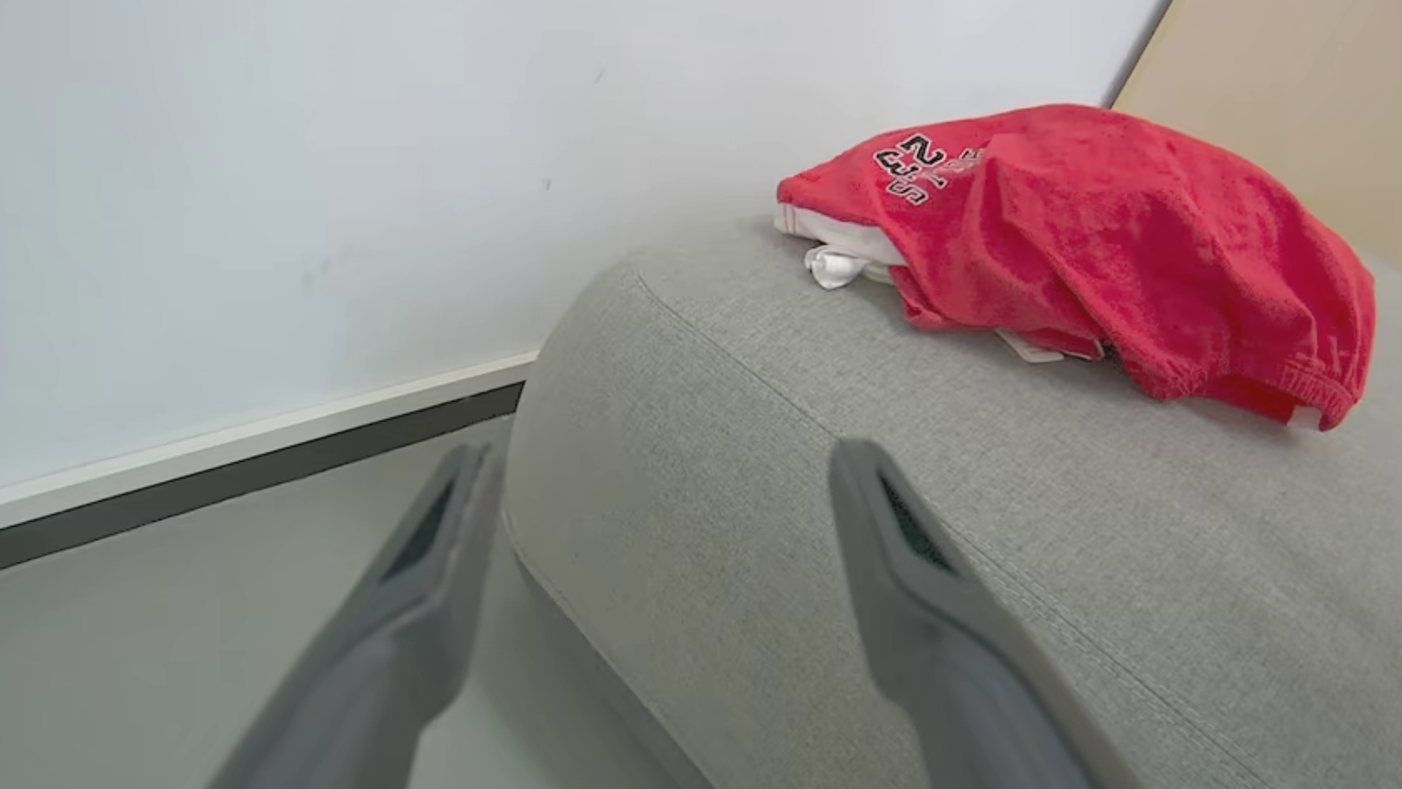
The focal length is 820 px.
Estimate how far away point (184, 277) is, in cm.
55.1
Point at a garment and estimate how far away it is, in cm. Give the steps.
Pixel: (1087, 232)
Opposite edges: (828, 162), (1373, 326)
Size in the image = sqrt((1373 - 828)^2 + (326 - 162)^2) = 569 px
Actual size ≈ 29.2 cm
Distance = focal length * actual size / size in the image = 820 * 29.2 / 569 = 42.1 cm
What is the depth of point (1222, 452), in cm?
41.1
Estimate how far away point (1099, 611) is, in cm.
34.1
